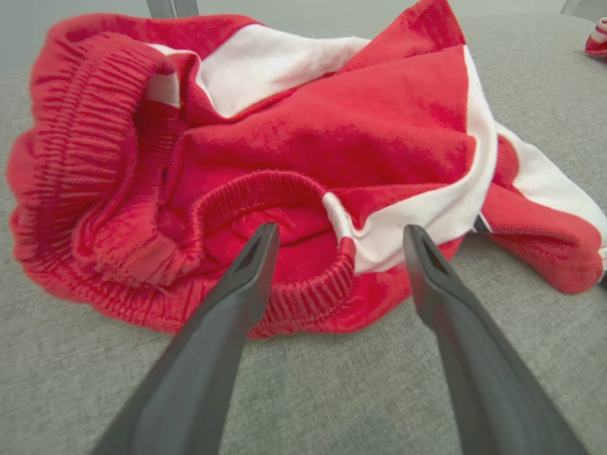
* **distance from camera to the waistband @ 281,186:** 0.123 m.
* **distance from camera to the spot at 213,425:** 0.066 m.
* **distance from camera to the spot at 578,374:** 0.109 m.
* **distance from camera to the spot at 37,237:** 0.090 m.
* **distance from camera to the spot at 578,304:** 0.123 m.
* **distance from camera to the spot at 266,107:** 0.133 m.
